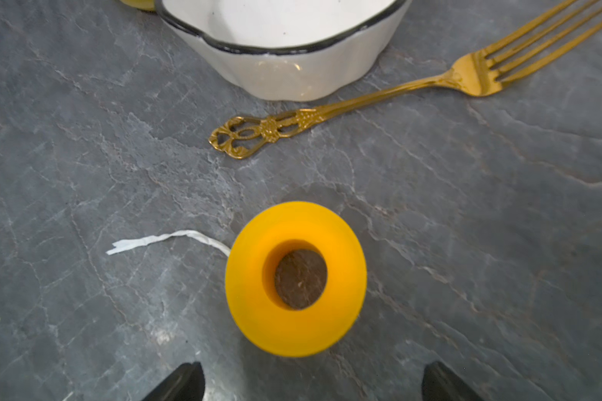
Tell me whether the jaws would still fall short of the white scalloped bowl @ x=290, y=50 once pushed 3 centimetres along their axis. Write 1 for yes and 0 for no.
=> 1
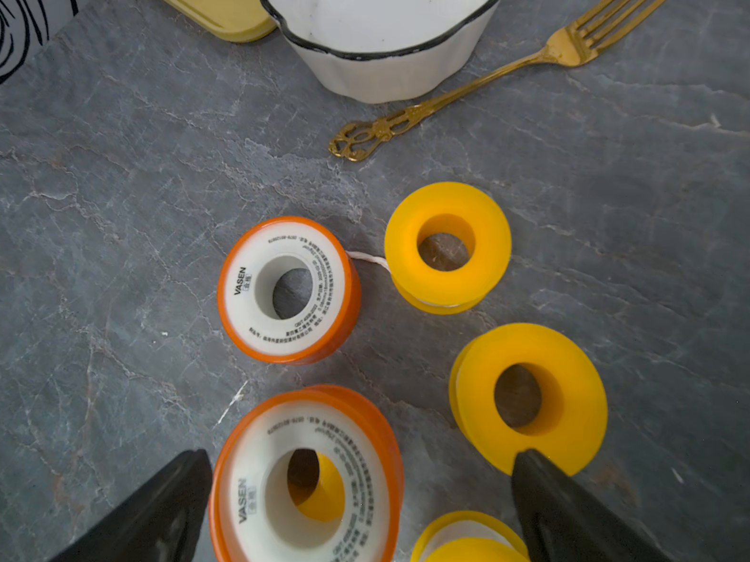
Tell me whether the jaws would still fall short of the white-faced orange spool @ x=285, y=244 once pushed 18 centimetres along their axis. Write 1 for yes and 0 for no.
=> 0
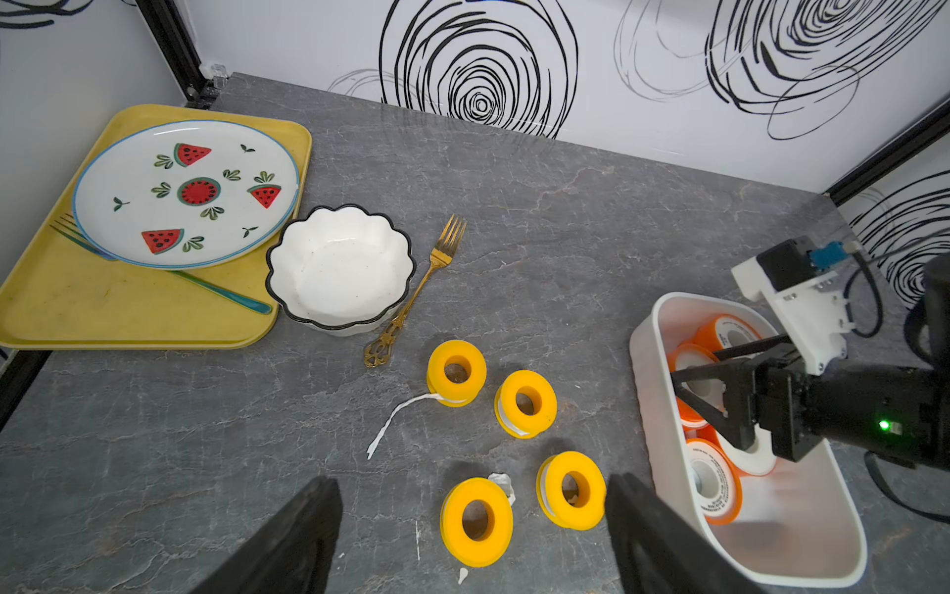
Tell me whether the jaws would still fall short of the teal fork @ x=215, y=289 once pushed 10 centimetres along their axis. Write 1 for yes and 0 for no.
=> 1
